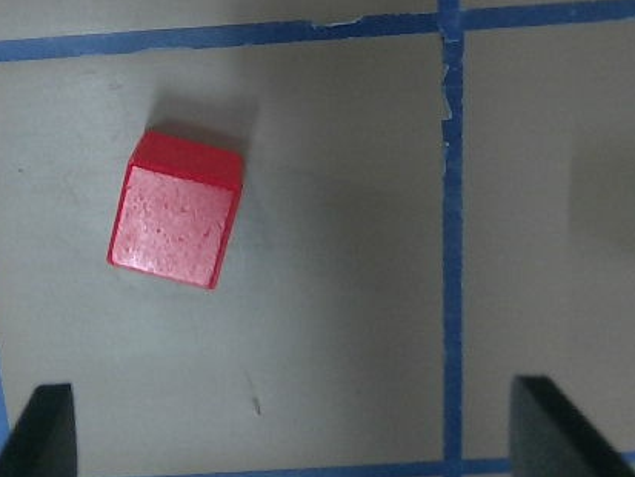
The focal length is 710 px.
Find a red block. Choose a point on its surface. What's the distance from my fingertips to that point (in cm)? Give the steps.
Where the fingertips would meet: at (287, 394), depth ≈ 16.0 cm
Red block: at (182, 190), depth ≈ 29.5 cm
Forward = object depth − fingertip depth = 29.5 − 16.0 = 13.5 cm
Right of the fingertips ≈ -3.3 cm
Down from the fingertips ≈ -3.6 cm
Total distance = √(forward² + right² + down²) = √(13.5² + (-3.3)² + (-3.6)²) = 14.4 cm
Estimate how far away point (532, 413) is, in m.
0.133
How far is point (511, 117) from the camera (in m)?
0.336
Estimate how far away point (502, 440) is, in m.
0.378
